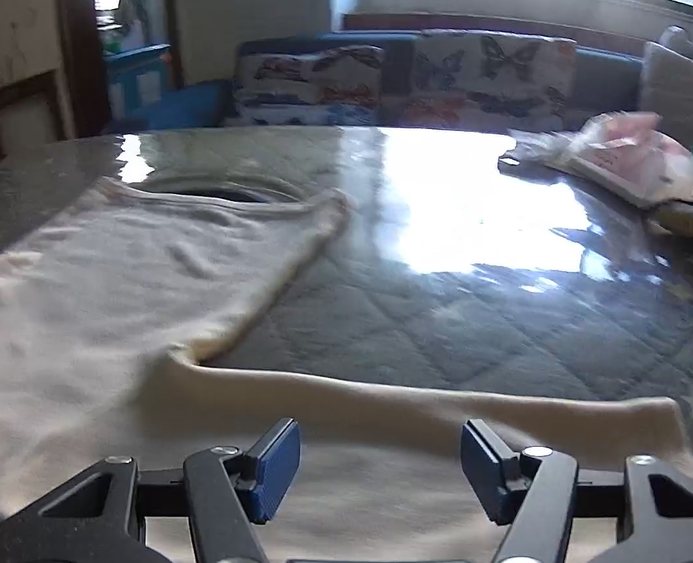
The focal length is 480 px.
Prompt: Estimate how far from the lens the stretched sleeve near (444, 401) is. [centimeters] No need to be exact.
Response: It's roughly 18 cm from the lens.

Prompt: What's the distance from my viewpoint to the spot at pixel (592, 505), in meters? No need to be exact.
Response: About 0.08 m.

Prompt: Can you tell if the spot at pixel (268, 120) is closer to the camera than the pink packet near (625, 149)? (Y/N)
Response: N

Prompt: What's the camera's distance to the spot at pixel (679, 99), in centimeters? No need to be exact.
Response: About 139 cm from the camera.

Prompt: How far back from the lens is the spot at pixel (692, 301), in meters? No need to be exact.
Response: Close to 0.25 m.

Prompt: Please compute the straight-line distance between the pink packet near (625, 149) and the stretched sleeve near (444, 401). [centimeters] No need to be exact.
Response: About 32 cm apart.

